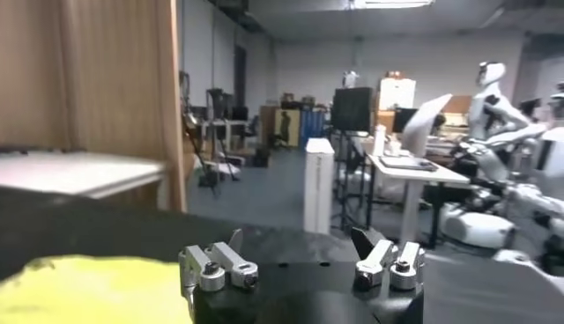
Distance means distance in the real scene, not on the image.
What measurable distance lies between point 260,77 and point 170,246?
20.193ft

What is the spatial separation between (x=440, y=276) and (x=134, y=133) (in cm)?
132.3

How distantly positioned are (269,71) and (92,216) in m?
6.06

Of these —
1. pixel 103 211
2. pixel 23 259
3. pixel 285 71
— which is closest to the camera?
pixel 23 259

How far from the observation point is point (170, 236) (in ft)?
1.44

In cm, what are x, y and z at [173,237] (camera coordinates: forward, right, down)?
(43.6, -16.7, 10.6)

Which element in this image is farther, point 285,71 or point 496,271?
point 285,71

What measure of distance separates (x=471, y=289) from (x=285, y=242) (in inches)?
10.12

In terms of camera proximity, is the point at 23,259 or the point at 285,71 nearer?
the point at 23,259

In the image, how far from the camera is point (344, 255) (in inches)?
16.70

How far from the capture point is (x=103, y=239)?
0.41 metres

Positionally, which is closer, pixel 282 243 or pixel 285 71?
pixel 282 243

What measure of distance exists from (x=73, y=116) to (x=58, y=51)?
301 mm

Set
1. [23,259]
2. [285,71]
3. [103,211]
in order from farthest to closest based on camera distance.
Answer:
1. [285,71]
2. [103,211]
3. [23,259]

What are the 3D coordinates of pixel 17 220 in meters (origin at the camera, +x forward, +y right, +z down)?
(0.445, -0.413, 0.083)

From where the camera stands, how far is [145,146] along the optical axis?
1339 millimetres

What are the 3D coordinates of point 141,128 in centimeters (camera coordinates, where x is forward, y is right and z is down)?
(131.4, -64.8, -17.6)

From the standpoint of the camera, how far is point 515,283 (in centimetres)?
39.2

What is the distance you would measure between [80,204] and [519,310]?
2.206 feet

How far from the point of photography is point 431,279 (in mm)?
389

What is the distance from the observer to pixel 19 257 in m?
0.36

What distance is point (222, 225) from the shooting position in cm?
48.4

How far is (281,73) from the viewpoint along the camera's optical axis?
20.095 feet
